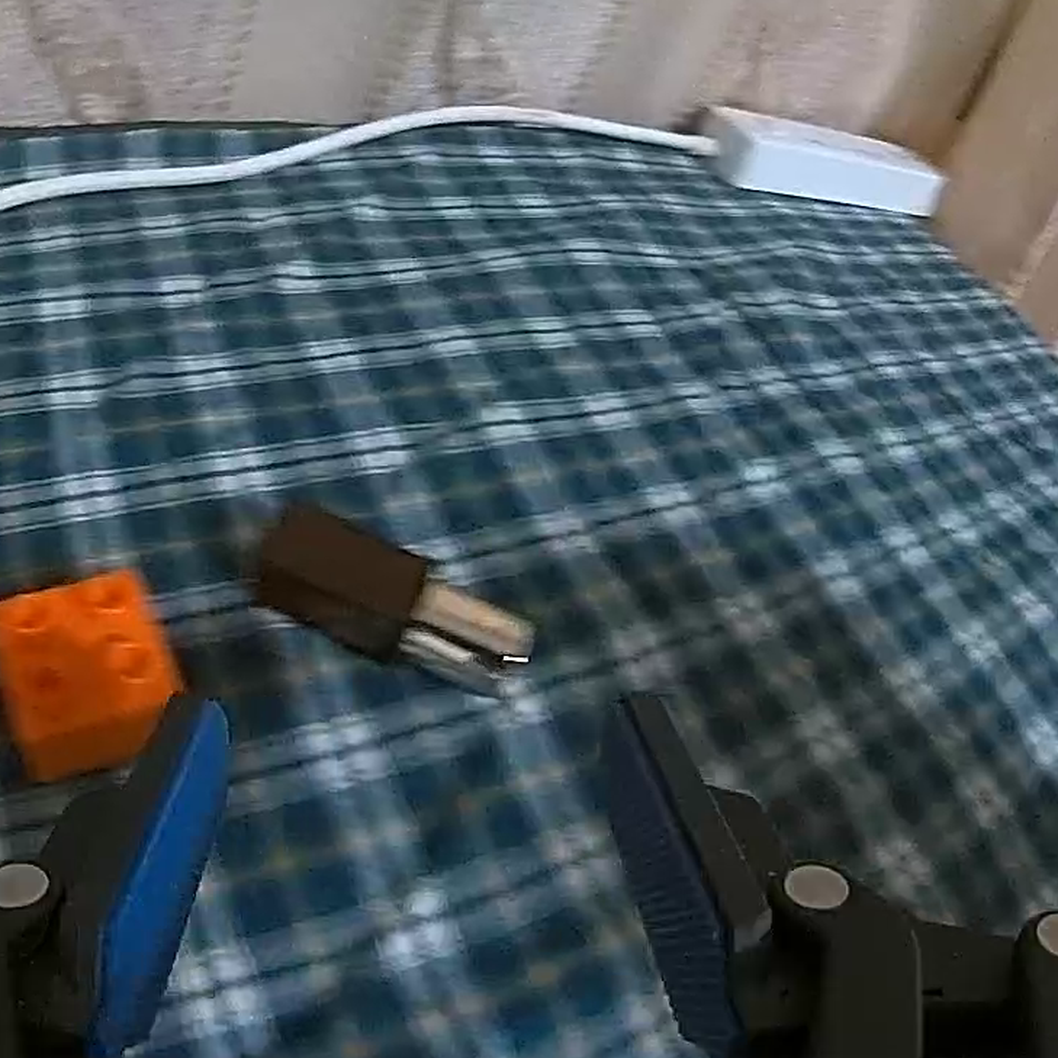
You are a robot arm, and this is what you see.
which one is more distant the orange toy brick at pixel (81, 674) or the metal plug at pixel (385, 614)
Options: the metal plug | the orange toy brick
the metal plug
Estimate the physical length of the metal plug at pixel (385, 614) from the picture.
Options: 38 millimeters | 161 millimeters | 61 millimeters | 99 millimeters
61 millimeters
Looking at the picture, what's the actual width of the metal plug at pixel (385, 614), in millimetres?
24 millimeters.
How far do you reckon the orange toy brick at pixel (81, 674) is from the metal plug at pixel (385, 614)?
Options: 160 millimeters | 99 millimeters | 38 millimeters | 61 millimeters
61 millimeters
